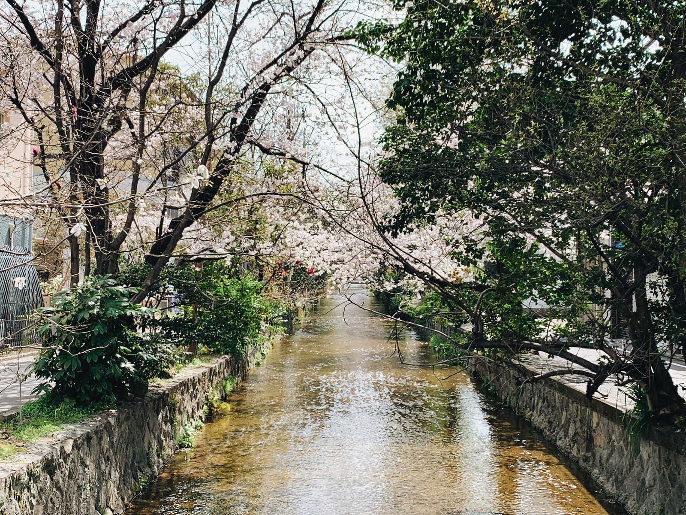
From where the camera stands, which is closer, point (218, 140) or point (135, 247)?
point (135, 247)

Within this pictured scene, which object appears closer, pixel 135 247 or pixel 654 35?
pixel 654 35

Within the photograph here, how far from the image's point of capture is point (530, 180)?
616 cm

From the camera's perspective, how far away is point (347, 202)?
9141 millimetres

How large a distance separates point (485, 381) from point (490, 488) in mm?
6122

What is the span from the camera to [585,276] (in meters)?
6.01

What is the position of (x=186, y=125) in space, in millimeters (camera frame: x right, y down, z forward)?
(-3013, -2535, 11062)

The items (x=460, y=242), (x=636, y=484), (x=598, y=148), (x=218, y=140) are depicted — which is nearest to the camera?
(x=598, y=148)

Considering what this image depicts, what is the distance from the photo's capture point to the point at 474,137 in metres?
6.66

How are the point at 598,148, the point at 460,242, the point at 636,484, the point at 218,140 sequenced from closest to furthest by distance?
the point at 598,148
the point at 636,484
the point at 460,242
the point at 218,140

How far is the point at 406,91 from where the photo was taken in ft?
21.7

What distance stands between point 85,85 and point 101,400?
168 inches

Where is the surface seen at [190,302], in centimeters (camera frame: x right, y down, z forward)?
(-292, 87, 1102)

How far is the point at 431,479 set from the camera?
24.5 feet

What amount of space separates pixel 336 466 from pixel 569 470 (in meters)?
3.17

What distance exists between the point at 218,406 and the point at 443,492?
17.3 feet

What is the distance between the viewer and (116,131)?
28.6 feet

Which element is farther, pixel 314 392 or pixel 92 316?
pixel 314 392

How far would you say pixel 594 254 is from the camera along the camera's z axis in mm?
6211

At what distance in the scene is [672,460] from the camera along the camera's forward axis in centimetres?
558

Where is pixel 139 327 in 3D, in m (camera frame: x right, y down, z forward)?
(-3.79, 1.31, 10.72)

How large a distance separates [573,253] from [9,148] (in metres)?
10.9

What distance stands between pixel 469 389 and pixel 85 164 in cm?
937
